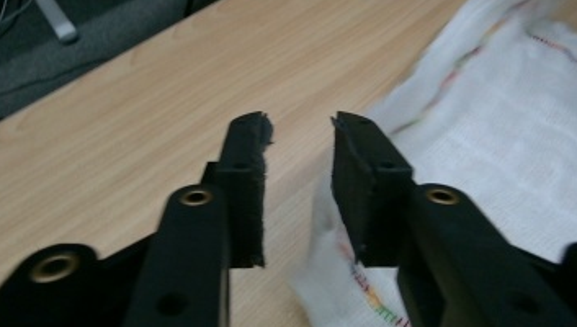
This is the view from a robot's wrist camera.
How much distance separates the camera from the spot at pixel <272, 26>?
0.290 m.
From the camera, how far is the spot at pixel <62, 203>?
0.209 m.
Let me know the depth of the spot at pixel <59, 28>.
1.326 m.
Estimate the distance between the camera and the spot at pixel <324, 311>.
0.173 m.
Please tell me the depth of the spot at pixel <433, 53> as seen from the camera.
0.248 m.
distance camera the spot at pixel <360, 10>
0.298 m.
From this vantage point, how far off is the spot at pixel <309, 26>?
0.289 m.
